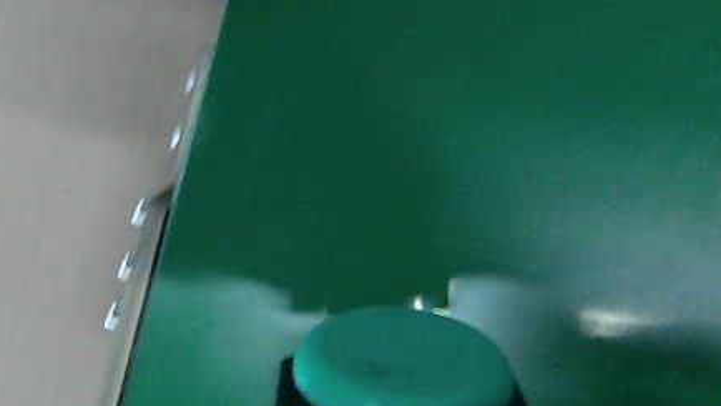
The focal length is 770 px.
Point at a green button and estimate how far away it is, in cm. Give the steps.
Location: (391, 371)
Opposite edges: (294, 374), (510, 374)
Apparent span = 510 − 294 = 216 px
Real span ≈ 3.8 cm
Distance from the camera = focal length × real span ÷ apparent span = 770 × 3.8 ÷ 216 = 13.5 cm
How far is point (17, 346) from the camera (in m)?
0.272
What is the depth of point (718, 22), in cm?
18.3
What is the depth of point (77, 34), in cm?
26.1
